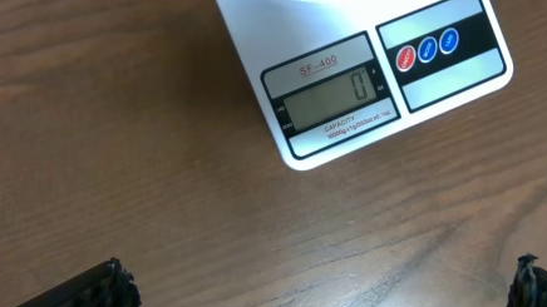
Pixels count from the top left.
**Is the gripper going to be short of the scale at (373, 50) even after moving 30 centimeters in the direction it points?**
no

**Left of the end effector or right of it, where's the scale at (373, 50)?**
right

